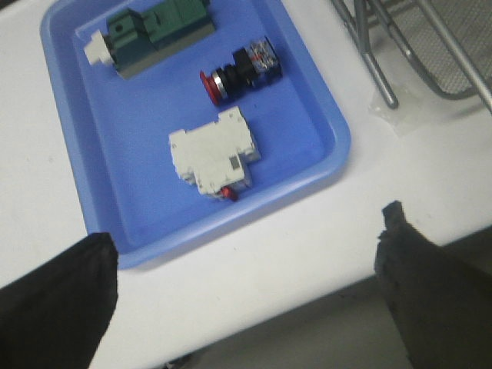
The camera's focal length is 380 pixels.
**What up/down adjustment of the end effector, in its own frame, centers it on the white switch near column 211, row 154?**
down 0.032m

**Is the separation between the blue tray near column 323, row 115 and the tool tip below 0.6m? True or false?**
true

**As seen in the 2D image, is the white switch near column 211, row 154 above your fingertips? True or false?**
true

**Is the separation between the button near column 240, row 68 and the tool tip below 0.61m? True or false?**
true

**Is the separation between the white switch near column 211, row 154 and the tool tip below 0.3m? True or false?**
true

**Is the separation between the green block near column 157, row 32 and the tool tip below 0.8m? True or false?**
true

